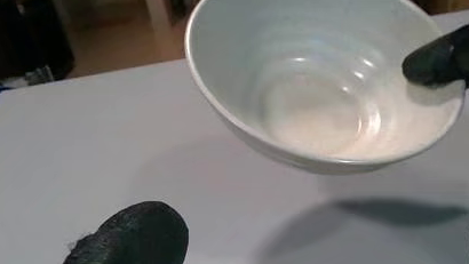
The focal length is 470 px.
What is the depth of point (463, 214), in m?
0.318
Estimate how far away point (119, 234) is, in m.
0.078
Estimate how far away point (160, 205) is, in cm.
9.3
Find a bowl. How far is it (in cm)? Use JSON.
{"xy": [297, 49], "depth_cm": 31.7}
